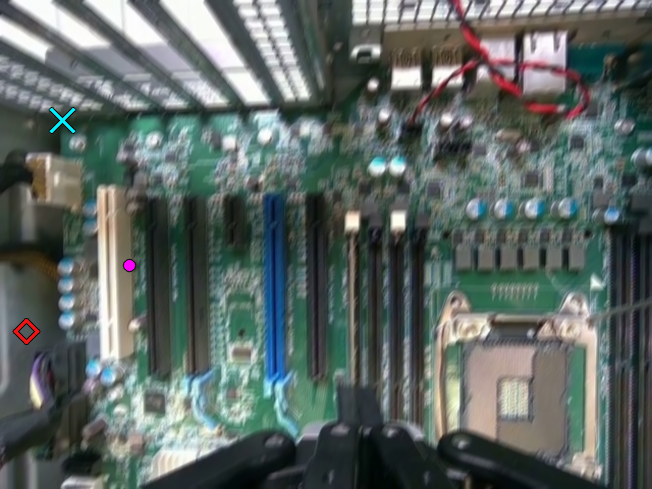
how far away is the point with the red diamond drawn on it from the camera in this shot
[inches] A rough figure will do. 8 in.
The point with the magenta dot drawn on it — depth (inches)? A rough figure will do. 8 in.
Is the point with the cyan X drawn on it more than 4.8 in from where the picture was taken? Yes.
